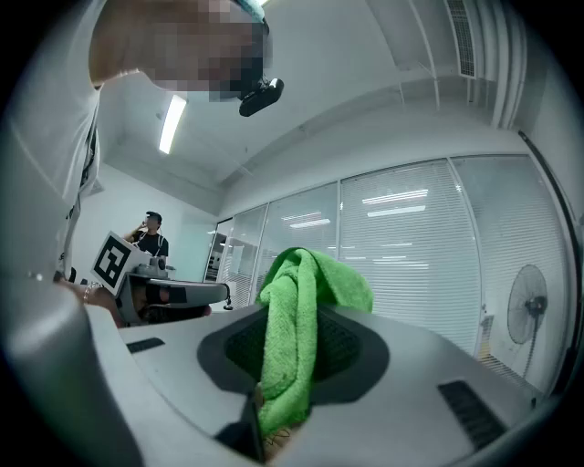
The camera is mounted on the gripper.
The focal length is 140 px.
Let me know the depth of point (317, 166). 1.654m.
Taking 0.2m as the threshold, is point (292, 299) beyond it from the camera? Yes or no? No.
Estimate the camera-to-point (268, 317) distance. 0.081m.
